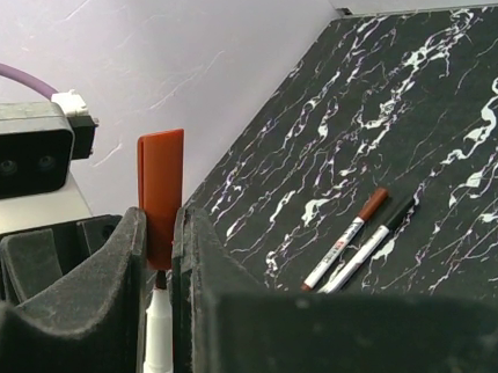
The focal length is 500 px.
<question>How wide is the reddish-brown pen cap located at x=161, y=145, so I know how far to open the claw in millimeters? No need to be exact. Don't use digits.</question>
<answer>twelve millimetres</answer>
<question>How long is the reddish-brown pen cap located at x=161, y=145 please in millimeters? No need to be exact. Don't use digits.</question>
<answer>thirty-eight millimetres</answer>
